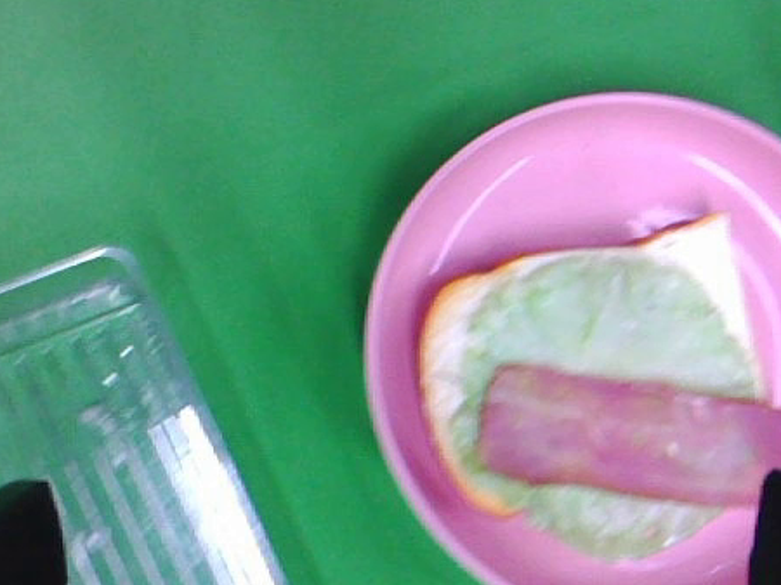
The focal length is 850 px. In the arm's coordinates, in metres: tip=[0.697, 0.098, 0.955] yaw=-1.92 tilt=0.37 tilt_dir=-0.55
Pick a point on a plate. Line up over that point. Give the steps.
Plate: pixel (590, 170)
Spot straight below the gripper: (351, 388)
Offset right in the image ≈ 0.095 m
Offset up in the image ≈ 0.090 m
Image right, in the arm's axes = (cos(yaw), sin(yaw)) = (cos(-1.92), sin(-1.92)) = (-0.342, -0.940)
Image up, in the arm's axes = (-sin(yaw), cos(yaw)) = (0.940, -0.342)
Move = offset right × image right + offset up × image up = 0.095 × (-0.342, -0.940) + 0.090 × (0.940, -0.342) = (0.052, -0.120) m
Goal = tip + move = (0.697, 0.098) + (0.052, -0.120) = (0.749, -0.022) m
Distance to move = √(0.052² + (-0.120)²) = 0.131 m
Lined up to begin with (within 0.02 m)? 0.131 ≥ 0.02, so no
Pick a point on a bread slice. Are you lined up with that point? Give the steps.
Bread slice: pixel (695, 249)
Spot straight below the gripper: (351, 388)
Offset right in the image ≈ 0.132 m
Offset up in the image ≈ 0.058 m
Image right, in the arm's axes = (cos(yaw), sin(yaw)) = (cos(-1.92), sin(-1.92)) = (-0.342, -0.940)
Image up, in the arm's axes = (-sin(yaw), cos(yaw)) = (0.940, -0.342)
Move = offset right × image right + offset up × image up = 0.132 × (-0.342, -0.940) + 0.058 × (0.940, -0.342) = (0.009, -0.144) m
Goal = tip + move = (0.697, 0.098) + (0.009, -0.144) = (0.706, -0.046) m
Distance to move = √(0.009² + (-0.144)²) = 0.144 m
Lined up (within 0.02 m)? 0.144 ≥ 0.02, so no
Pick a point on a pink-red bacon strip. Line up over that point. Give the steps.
Pink-red bacon strip: pixel (651, 440)
Spot straight below the gripper: (351, 388)
Offset right in the image ≈ 0.113 m
Offset up in the image ≈ -0.015 m
Image right, in the arm's axes = (cos(yaw), sin(yaw)) = (cos(-1.92), sin(-1.92)) = (-0.342, -0.940)
Image up, in the arm's axes = (-sin(yaw), cos(yaw)) = (0.940, -0.342)
Move = offset right × image right + offset up × image up = 0.113 × (-0.342, -0.940) + (-0.015) × (0.940, -0.342) = (-0.053, -0.101) m
Goal = tip + move = (0.697, 0.098) + (-0.053, -0.101) = (0.644, -0.003) m
Distance to move = √((-0.053)² + (-0.101)²) = 0.114 m
Lined up to begin with (within 0.02 m)? 0.114 ≥ 0.02, so no
